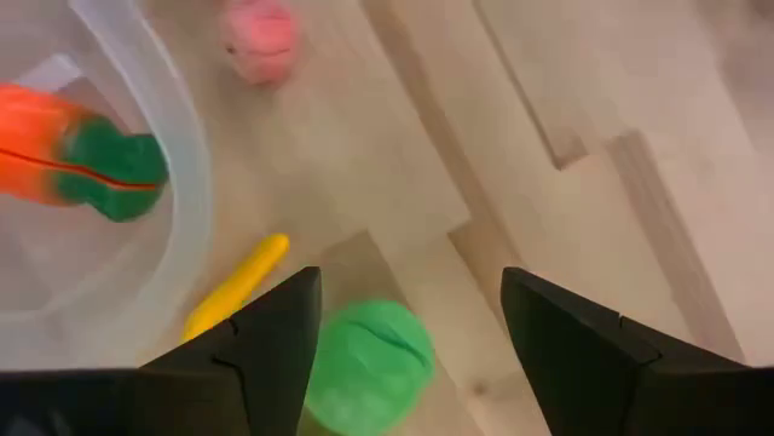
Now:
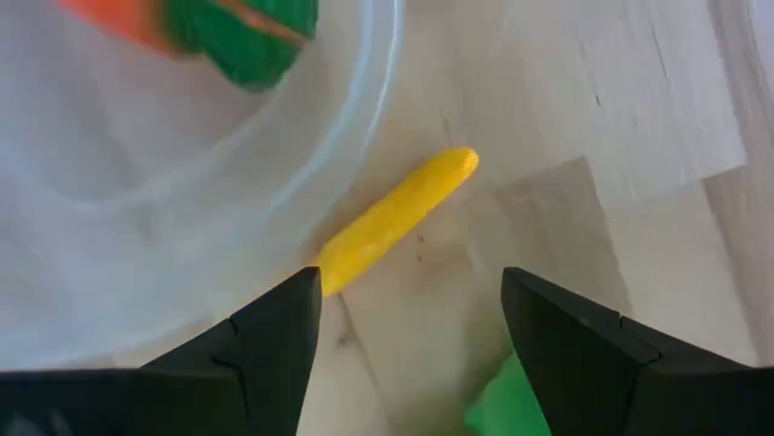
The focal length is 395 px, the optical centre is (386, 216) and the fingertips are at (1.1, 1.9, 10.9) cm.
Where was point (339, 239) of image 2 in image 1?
[198, 308]
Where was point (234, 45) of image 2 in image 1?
[103, 202]
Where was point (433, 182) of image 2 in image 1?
[258, 260]
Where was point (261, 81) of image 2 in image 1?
[129, 218]
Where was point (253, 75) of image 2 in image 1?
[125, 214]
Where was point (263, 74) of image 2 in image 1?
[129, 214]
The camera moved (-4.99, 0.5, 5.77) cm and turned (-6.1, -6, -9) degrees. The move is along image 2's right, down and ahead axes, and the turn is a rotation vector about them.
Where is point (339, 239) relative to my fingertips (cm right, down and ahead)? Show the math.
Match in image 1: (198, 308)
Lens distortion: small
With the camera's turn undone = (198, 308) rotated by (6.1, 6, 9) degrees = (241, 236)
Shift in x = 241 - 339 = -98 px
Pixels from centre = 241 - 386 = -145 px
Depth = (focal length * move right - pixels from centre * move ahead) / shift = (395 * (-4.99) - (-145) * 5.77) / (-98) = (-1971.05 - (-836.65)) / (-98) = -1134.4 / (-98) = 11.6 cm
Right of the camera = (x - centre x) * depth / focal length = (339 - 386) * 11.6 / 395 = -1.4 cm
Down from the camera = (y - centre y) * depth / focal length = (239 - 216) * 11.6 / 395 = 0.7 cm
Offset = (right, down, depth) - fingertips = (-1.4, 0.7, 11.6) - (1.1, 1.9, 10.9) = (-2.5, -1.2, 0.7) cm
Between the fingers? maybe
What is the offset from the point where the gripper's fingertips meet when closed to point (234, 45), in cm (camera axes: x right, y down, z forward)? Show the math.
Match in image 1: (103, 202)
Lens distortion: small
With the camera's turn undone = (103, 202) rotated by (6.1, 6, 9) degrees = (166, 123)
Shift in y = 123 - 45 = 78 px
Pixels from centre = 123 - 216 = -93 px
Depth = (focal length * move down - pixels from centre * move ahead) / shift = (395 * 0.5 - (-93) * 5.77) / 78 = (197.5 - (-536.61)) / 78 = 734.11 / 78 = 9.4 cm
Right of the camera = (x - centre x) * depth / focal length = (234 - 386) * 9.4 / 395 = -3.6 cm
Down from the camera = (y - centre y) * depth / focal length = (45 - 216) * 9.4 / 395 = -4.1 cm
Offset = (right, down, depth) - fingertips = (-3.6, -4.1, 9.4) - (1.1, 1.9, 10.9) = (-4.7, -6.0, -1.5) cm
Between the fingers? no
